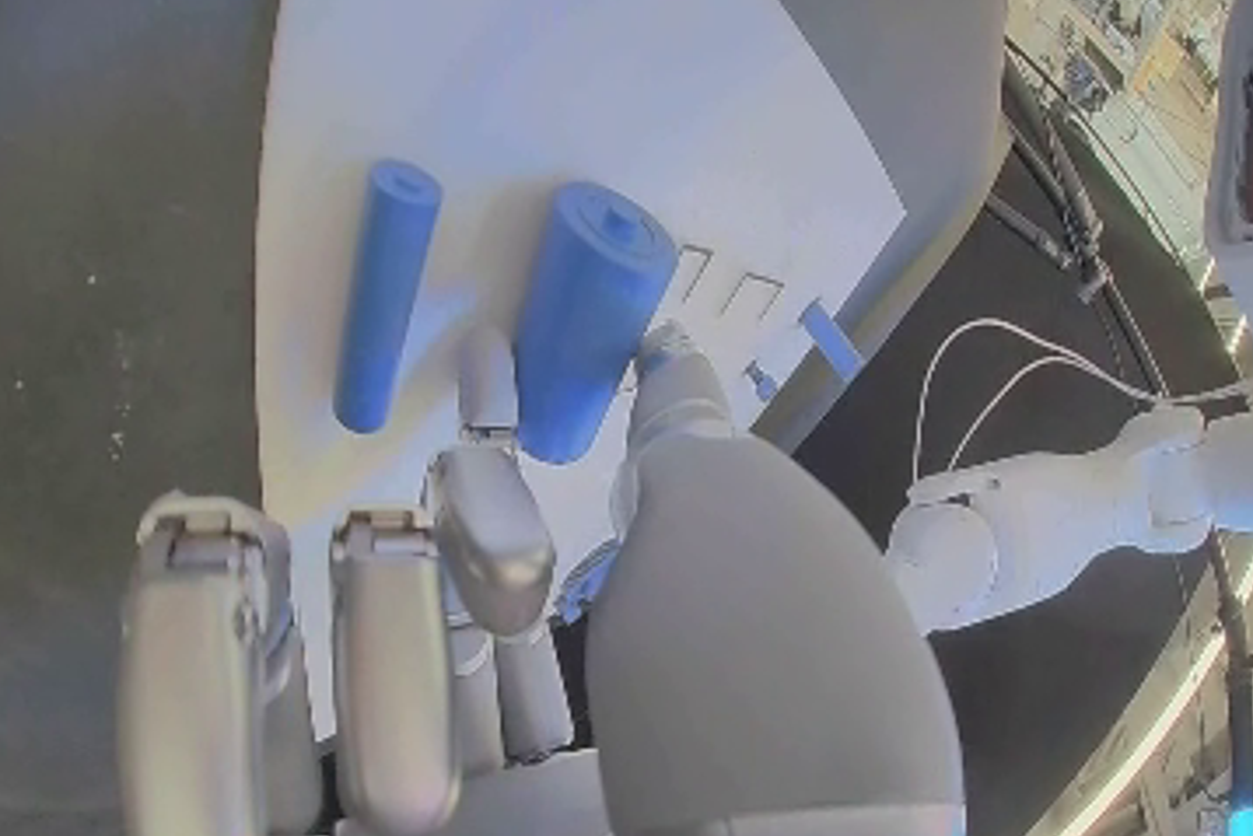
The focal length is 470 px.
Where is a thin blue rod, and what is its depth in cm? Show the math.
Position in the image: (386, 288)
Opposite edges: (363, 433), (408, 167)
Size in pixels = √((408 - 363)² + (433 - 167)²) = 270 px
True size ≈ 5.0 cm
Distance from the camera = focal length × true size / size in pixels = 470 × 5.0 / 270 = 8.7 cm
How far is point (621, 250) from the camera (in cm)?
10.2
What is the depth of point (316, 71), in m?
0.06
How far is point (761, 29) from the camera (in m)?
0.11
